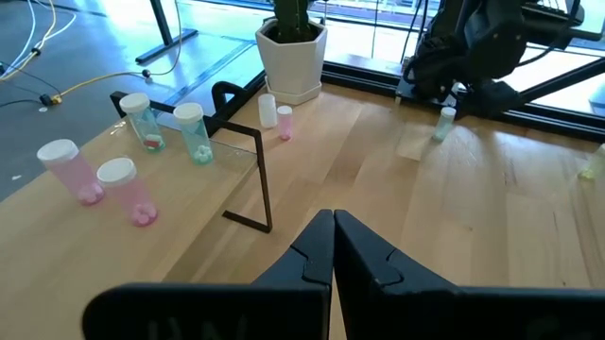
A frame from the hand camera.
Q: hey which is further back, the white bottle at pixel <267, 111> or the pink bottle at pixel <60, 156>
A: The white bottle
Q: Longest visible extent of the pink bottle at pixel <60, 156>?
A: Roughly 65 mm
